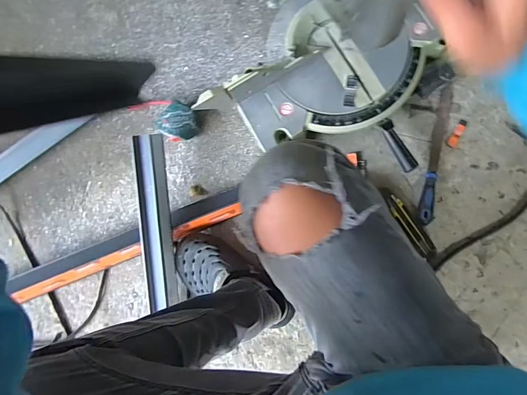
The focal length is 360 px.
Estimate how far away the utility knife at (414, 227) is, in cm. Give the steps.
Edges: (389, 194), (434, 256)
True span across the line of sight ≈ 15.5 cm
Span in the image = √((434 − 389)² + (256 − 194)²) = 77 px
Depth = focal length × true span ÷ span in the image = 360 × 15.5 ÷ 77 = 72.5 cm
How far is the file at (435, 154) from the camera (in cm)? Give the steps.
Edges: (446, 85), (423, 226)
True span across the line of sight ≈ 29.2 cm
Span in the image = √((446 − 423)² + (226 − 85)²) = 143 px
Depth = focal length × true span ÷ span in the image = 360 × 29.2 ÷ 143 = 73.5 cm
